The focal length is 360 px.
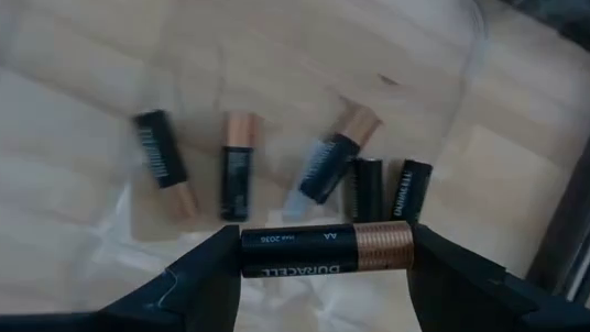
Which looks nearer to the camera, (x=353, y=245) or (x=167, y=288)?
(x=167, y=288)

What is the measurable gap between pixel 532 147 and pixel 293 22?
143mm

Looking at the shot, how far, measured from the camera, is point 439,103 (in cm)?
18.4

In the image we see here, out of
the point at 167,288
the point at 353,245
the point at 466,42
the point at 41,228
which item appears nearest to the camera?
the point at 167,288

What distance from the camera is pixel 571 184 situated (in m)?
0.20

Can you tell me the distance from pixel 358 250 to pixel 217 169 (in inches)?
3.63

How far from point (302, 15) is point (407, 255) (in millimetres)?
122

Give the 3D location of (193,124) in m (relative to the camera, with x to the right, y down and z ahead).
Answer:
(-0.047, -0.019, 0.164)

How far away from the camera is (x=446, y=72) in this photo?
18.3 centimetres

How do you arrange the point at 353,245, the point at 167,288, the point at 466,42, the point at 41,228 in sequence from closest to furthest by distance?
the point at 167,288 < the point at 353,245 < the point at 41,228 < the point at 466,42

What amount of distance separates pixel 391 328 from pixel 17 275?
184 mm

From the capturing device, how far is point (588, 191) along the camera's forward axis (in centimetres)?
20.0

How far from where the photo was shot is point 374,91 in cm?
17.8

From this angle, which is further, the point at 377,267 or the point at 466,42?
the point at 466,42

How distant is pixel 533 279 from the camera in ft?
0.66

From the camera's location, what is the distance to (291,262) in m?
0.10

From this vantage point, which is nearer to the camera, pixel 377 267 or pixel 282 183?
pixel 377 267

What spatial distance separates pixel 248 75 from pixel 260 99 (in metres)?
0.01

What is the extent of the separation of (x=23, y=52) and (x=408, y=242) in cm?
17.1

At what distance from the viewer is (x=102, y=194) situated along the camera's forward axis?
160 mm

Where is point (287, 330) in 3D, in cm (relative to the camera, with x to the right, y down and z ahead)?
(-0.4, 8.4, 17.9)

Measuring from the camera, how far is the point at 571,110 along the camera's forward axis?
19.7 centimetres

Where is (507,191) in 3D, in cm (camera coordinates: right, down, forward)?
(11.4, 1.4, 19.4)
